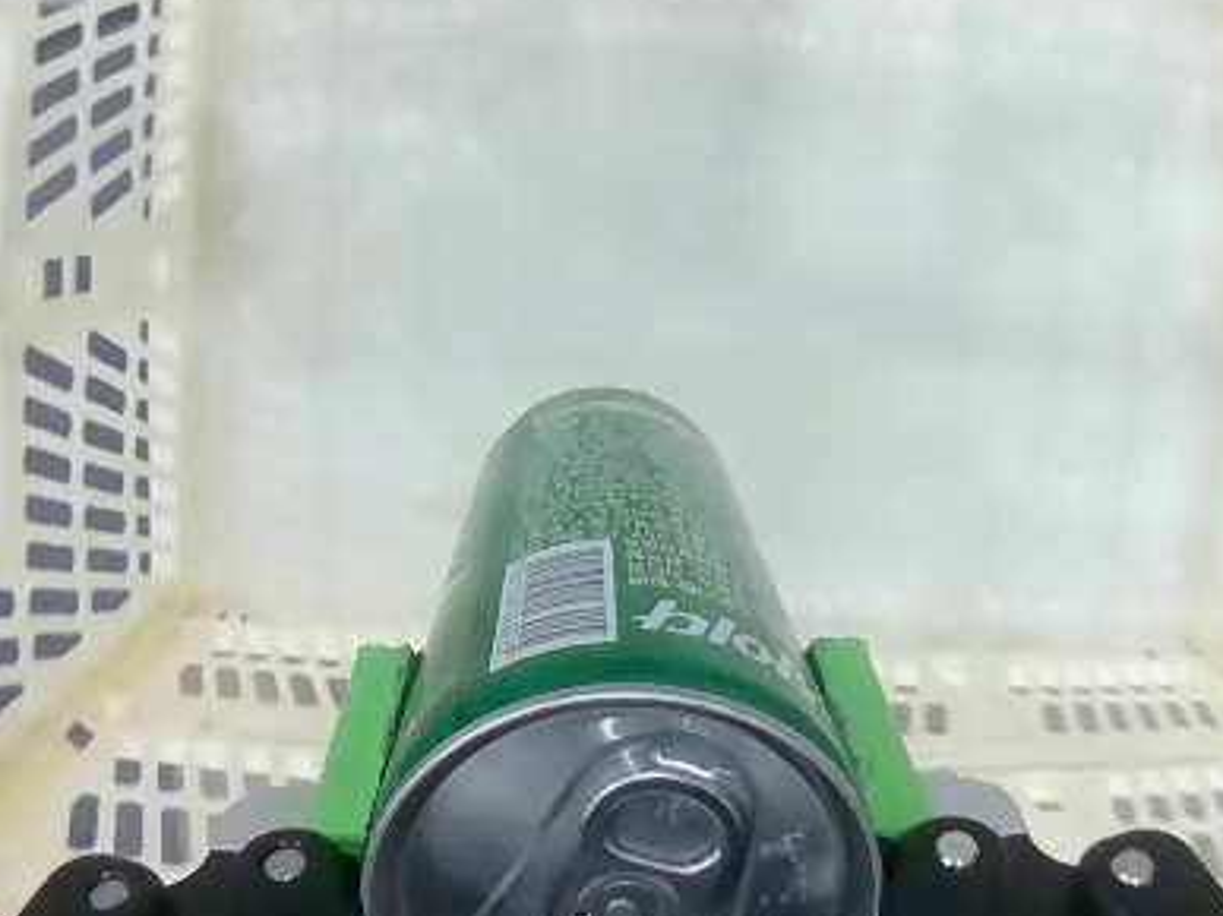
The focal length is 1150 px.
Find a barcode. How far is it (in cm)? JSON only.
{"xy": [557, 604], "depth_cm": 12.1}
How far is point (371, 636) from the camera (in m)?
0.36
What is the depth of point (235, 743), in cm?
27.8
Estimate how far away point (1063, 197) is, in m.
0.35
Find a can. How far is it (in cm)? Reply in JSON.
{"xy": [620, 857], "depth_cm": 10.4}
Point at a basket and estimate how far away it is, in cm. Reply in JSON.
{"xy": [984, 64], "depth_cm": 34.1}
